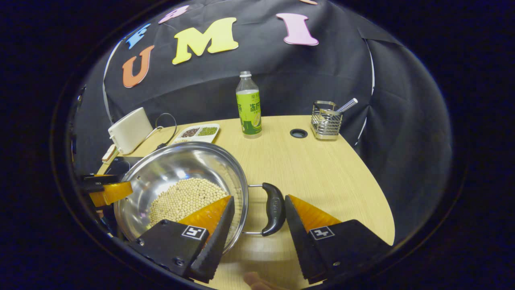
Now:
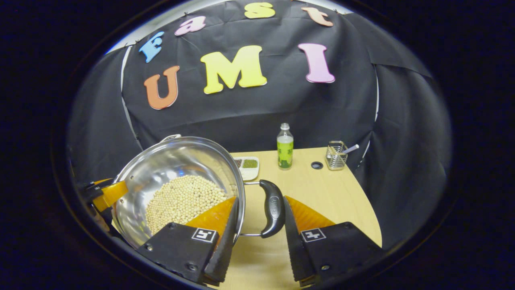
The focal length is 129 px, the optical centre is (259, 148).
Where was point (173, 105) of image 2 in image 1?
[142, 81]
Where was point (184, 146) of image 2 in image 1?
moved
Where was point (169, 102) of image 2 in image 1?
[140, 78]
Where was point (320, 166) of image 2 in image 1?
[304, 134]
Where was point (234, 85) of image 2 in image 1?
[203, 52]
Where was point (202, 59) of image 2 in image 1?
[175, 35]
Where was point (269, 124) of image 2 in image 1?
hidden
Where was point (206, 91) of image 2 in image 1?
[174, 61]
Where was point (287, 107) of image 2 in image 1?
[261, 69]
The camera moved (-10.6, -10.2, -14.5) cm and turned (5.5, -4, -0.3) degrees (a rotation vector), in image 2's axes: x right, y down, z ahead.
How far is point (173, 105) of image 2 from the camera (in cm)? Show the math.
In image 1: (142, 81)
Lens distortion: too large to triangulate
Depth by eye ~ 66.3 cm
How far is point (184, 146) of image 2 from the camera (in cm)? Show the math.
In image 1: it moved, so can't triangulate
Depth by eye ~ 21.5 cm
